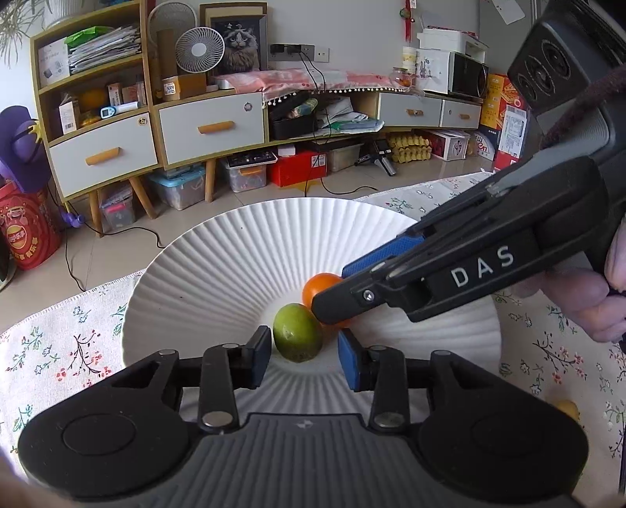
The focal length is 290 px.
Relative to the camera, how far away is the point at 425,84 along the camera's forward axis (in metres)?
1.292

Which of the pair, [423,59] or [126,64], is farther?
[423,59]

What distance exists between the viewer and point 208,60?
2.610 feet

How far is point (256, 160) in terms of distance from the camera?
1.025 meters

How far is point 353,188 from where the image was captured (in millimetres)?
1126

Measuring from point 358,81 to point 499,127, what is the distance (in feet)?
3.797

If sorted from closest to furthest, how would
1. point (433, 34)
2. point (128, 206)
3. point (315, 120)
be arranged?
1. point (128, 206)
2. point (315, 120)
3. point (433, 34)

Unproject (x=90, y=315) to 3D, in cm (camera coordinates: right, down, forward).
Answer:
(-17.1, 3.9, 18.5)

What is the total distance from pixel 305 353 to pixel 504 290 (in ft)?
0.624

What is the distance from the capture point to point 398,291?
3.69 inches

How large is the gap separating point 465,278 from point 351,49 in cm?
154.6

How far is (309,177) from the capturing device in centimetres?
115.8

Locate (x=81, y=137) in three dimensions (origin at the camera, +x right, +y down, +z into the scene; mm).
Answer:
(-680, -397, 630)

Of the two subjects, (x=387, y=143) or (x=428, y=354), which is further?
(x=387, y=143)

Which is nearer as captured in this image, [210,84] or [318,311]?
[318,311]

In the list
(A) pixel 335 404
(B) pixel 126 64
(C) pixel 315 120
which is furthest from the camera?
(C) pixel 315 120

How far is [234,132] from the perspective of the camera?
0.905 metres

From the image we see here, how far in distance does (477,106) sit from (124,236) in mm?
2042

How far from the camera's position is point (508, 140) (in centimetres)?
136.4

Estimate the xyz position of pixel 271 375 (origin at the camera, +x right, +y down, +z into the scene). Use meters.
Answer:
(-0.018, 0.058, 0.147)

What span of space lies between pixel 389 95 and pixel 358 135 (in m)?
0.246

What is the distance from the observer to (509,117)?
4.209ft

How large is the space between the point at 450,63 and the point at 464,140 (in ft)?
1.683
